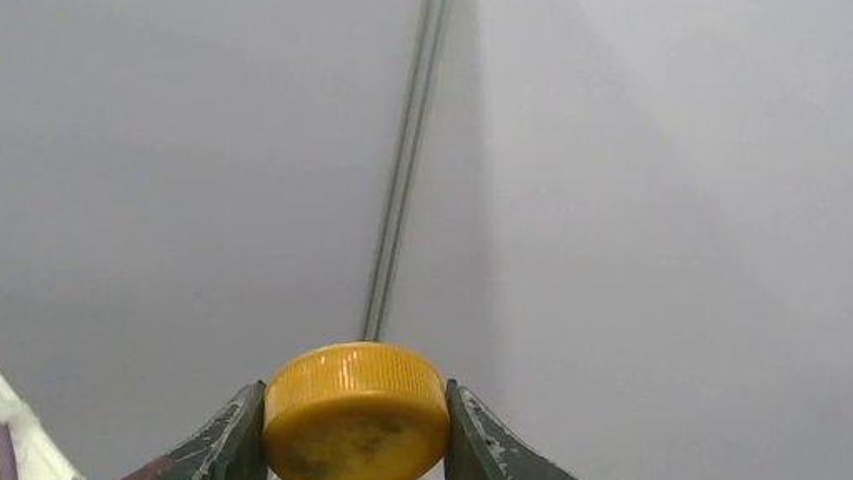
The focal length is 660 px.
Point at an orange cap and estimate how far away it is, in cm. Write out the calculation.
Pixel: (355, 412)
Endpoints: (265, 420), (448, 420)
Size in pixels = 448 - 265 = 183 px
True size ~ 3.5 cm
Depth = focal length * true size / size in pixels = 660 * 3.5 / 183 = 12.6 cm
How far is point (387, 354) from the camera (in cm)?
12.4
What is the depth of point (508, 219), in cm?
91.7
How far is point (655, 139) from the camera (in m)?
0.749
